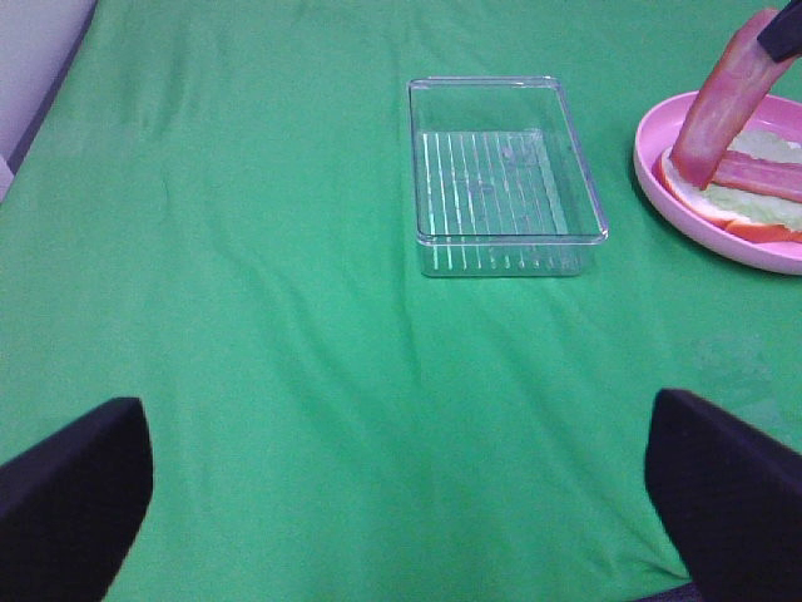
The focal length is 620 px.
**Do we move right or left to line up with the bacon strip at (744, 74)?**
The lateral correction needed for the bacon strip at (744, 74) is to the right.

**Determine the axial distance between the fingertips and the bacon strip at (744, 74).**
The forward distance from the fingertips along the gripper's axis to the bacon strip at (744, 74) is 352 mm.

